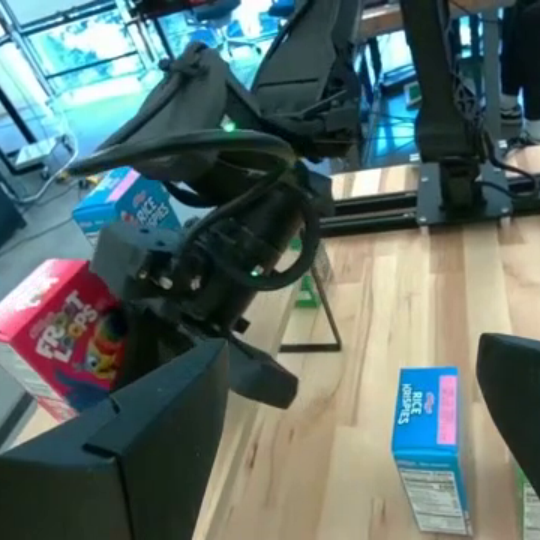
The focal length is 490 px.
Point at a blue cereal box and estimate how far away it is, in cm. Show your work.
Pixel: (426, 437)
Edges: (394, 455), (459, 449)
Span in the image = sqrt((459 - 394)^2 + (455 - 449)^2) = 65 px
Actual span: about 4.4 cm
Distance from the camera = focal length * actual span / span in the image = 490 * 4.4 / 65 = 33.2 cm
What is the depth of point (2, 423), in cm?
219.2
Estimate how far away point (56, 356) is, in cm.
31.4
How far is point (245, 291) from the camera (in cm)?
33.0
